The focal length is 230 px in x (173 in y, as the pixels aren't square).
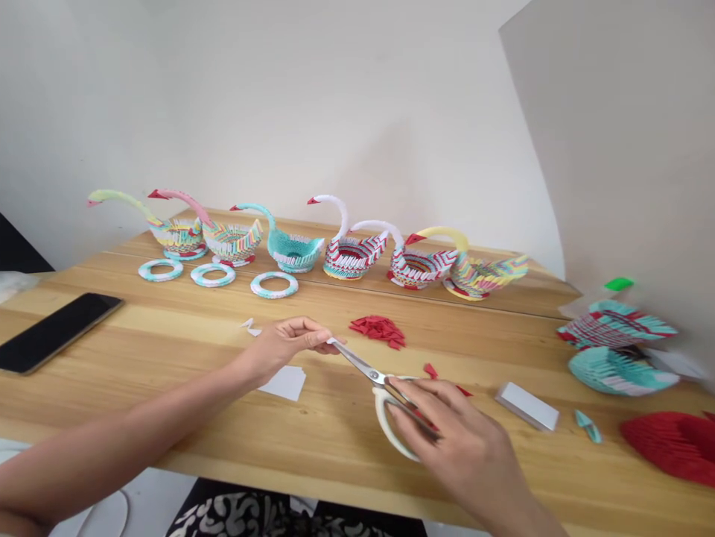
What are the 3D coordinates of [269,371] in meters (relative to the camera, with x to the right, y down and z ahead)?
(-0.095, 0.148, 0.240)

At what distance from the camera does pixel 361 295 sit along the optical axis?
545mm

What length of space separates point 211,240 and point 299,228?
0.400 m

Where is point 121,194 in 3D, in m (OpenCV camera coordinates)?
(-0.479, -0.202, 0.383)

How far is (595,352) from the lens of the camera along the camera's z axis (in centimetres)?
48.5

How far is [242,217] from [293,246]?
16.1 cm

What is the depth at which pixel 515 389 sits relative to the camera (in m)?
0.402

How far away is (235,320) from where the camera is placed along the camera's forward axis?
37.5 cm

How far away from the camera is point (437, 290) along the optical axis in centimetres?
66.7

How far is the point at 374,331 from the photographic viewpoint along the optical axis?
16.99 inches

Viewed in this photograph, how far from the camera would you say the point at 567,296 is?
758 mm

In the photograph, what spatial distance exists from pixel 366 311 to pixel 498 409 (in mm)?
252

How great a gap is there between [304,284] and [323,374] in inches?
10.28

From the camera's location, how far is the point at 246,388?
0.764 feet

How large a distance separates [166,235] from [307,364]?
44.3 cm

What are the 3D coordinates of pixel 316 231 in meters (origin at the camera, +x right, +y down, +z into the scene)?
(-0.153, -0.178, 0.845)

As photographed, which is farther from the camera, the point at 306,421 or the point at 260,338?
the point at 306,421

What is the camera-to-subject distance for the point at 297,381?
1.002 feet

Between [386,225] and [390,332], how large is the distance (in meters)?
0.273
